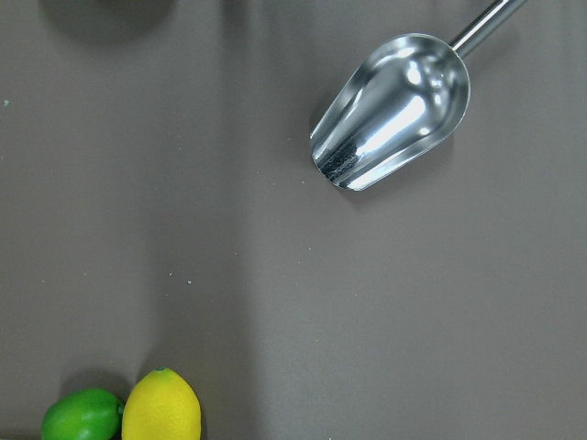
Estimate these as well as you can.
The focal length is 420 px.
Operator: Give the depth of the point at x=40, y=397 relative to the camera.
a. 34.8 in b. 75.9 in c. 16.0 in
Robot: c. 16.0 in
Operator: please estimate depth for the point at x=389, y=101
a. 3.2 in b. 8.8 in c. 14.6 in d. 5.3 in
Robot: c. 14.6 in
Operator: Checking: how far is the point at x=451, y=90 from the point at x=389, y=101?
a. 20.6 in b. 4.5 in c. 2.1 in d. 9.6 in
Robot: c. 2.1 in
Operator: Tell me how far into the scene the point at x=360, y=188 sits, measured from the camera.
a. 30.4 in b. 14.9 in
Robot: b. 14.9 in
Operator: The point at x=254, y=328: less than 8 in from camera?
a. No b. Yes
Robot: a. No
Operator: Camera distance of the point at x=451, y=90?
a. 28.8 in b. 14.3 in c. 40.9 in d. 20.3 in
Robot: b. 14.3 in
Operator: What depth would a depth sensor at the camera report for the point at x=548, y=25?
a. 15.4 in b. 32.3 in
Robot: a. 15.4 in
